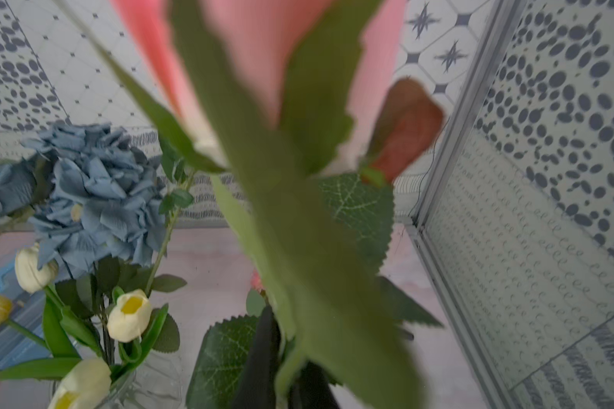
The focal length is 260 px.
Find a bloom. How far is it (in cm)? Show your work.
Position in the image: (130, 314)
Edges: (114, 307), (148, 325)
Size in pixels = sqrt((148 - 114)**2 + (325 - 307)**2) = 38 px
Real size ~ 3.2 cm
Distance from the camera = focal length * real size / size in pixels = 260 * 3.2 / 38 = 21.9 cm
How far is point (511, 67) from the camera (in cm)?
42.7
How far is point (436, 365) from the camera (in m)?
0.442
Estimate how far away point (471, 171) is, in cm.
52.6
